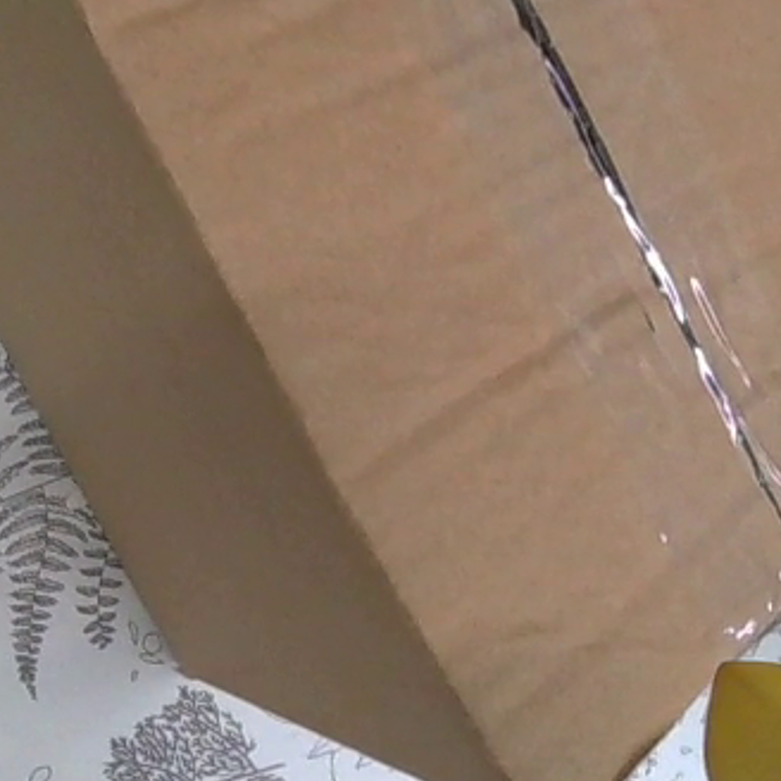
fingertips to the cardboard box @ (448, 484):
4 cm
